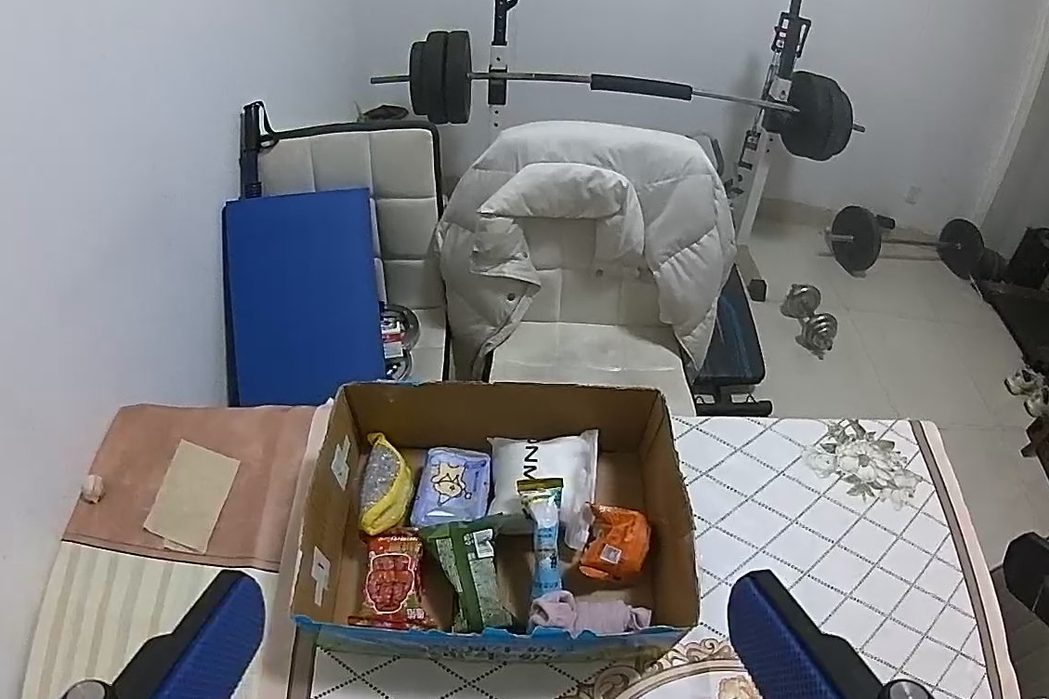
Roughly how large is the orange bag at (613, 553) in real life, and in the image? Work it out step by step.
Actual span ≈ 6.9 cm
Opposite edges: (607, 581), (624, 509)
Span in pixels = √((624 − 607)² + (581 − 509)²) = 74 px
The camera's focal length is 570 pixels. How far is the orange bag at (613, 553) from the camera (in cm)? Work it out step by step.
Distance from the camera = focal length × actual span / span in pixels = 570 × 6.9 / 74 = 53.1 cm
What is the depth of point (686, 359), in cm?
112.5
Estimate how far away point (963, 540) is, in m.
0.533
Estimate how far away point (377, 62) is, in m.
1.712
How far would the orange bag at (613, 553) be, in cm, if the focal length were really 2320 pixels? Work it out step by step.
Distance from the camera = focal length × actual span / span in pixels = 2320 × 6.9 / 74 = 216.3 cm
